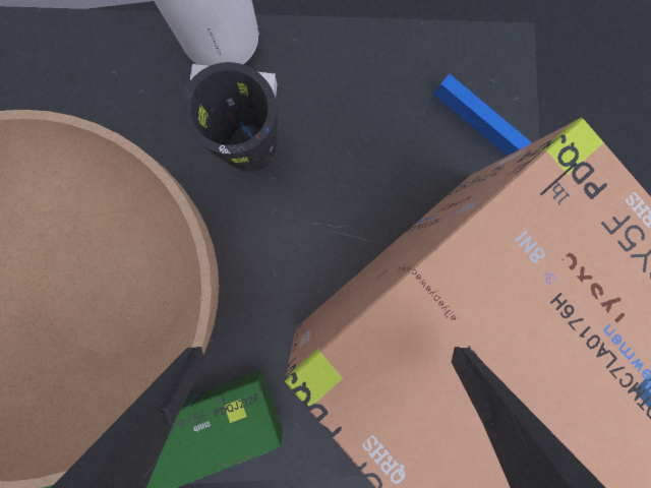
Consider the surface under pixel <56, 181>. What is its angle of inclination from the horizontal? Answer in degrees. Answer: 55°
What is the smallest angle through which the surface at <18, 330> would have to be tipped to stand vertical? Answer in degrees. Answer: 43°
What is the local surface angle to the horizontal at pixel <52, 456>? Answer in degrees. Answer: 80°
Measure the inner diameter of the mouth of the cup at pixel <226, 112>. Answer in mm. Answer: 39 mm
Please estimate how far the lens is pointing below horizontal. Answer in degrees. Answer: 86°
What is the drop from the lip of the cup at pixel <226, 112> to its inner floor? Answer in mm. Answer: 50 mm
